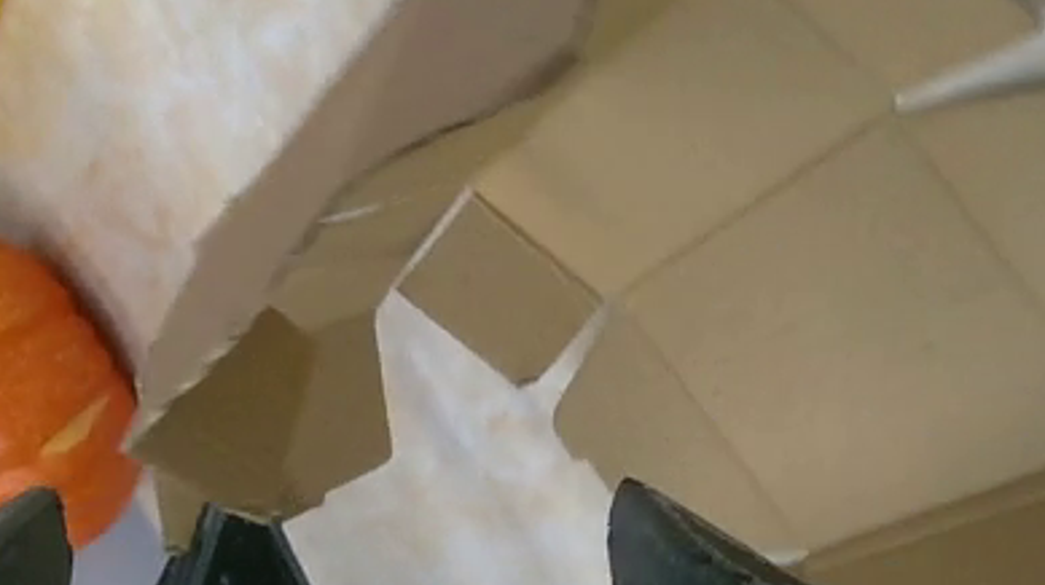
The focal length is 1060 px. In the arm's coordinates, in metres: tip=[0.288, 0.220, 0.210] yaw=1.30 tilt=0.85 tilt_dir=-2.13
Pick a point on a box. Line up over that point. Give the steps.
Box: at (890, 336)
Spot straight below the gripper: (927, 125)
Error right in the picture ≈ 0.009 m (measured parallel to the ground, though from here the point appears left of the landing spot)
Error up in the picture ≈ -0.060 m
Picture right, in the arm's axes = (cos(yaw), sin(yaw)) = (cos(1.30), sin(1.30)) = (0.267, 0.964)
Picture up, in the arm's axes = (-sin(yaw), cos(yaw)) = (-0.964, 0.267)
Move = error right * picture right + error up * picture up = 0.009 * (0.267, 0.964) + (-0.060) * (-0.964, 0.267) = (0.060, -0.007) m
Goal = tip + move = (0.288, 0.220) + (0.060, -0.007) = (0.348, 0.213) m
Distance to move = sqrt(0.060^2 + (-0.007)^2) = 0.060 m
Lined up before the move (within 0.02 m)? 0.060 >= 0.02, so no
